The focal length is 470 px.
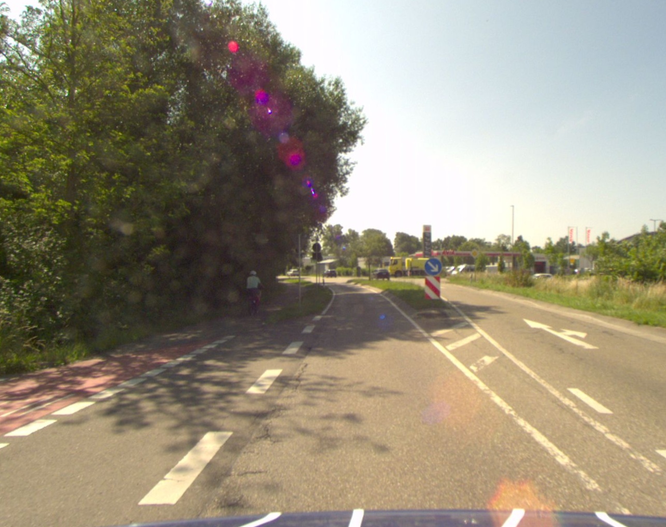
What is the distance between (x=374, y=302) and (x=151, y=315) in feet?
39.7

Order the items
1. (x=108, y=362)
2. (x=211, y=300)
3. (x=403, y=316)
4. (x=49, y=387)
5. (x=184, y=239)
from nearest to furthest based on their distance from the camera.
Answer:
(x=49, y=387), (x=108, y=362), (x=403, y=316), (x=184, y=239), (x=211, y=300)

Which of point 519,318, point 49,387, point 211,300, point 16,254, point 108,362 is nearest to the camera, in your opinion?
point 49,387

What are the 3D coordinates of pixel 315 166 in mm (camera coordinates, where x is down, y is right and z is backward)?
(-3924, -640, -19409)

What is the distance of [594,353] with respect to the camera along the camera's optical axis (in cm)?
879

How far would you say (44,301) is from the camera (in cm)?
1134

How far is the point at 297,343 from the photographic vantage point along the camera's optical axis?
11.2 metres

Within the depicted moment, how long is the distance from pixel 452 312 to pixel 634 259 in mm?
11404

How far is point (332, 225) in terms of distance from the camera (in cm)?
3320

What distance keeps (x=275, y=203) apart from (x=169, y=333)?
10.9 metres

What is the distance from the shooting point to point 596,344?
9.80 metres

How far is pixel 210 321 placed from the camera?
1762 centimetres

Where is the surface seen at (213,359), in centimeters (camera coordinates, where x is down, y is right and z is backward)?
(193, -235, -962)

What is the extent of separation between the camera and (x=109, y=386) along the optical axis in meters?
7.65

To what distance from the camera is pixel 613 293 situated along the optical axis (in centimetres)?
2021

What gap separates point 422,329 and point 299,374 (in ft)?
19.8

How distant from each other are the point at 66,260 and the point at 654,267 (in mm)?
23414

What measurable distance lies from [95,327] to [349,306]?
10635mm

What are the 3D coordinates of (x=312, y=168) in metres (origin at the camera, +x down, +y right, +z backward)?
(-3.85, -0.76, -19.39)

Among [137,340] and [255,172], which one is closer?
[137,340]

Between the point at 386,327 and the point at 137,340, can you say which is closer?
the point at 137,340

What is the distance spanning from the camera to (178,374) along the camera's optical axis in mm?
8321

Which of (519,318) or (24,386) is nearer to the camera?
(24,386)
